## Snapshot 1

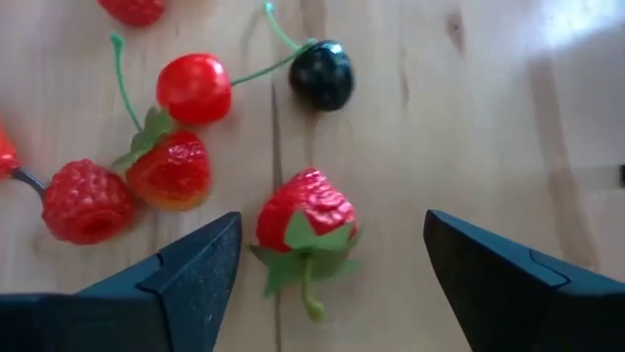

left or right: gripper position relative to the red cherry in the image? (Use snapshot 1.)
right
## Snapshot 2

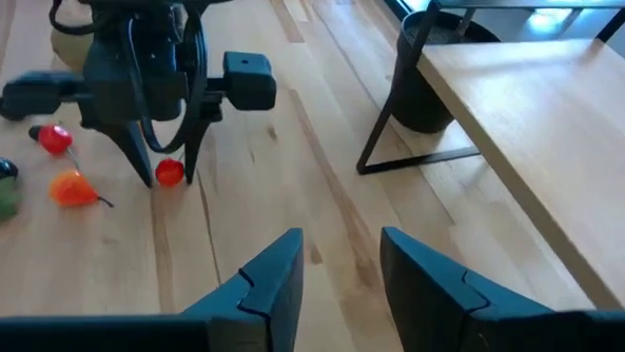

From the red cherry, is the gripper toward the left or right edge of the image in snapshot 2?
right
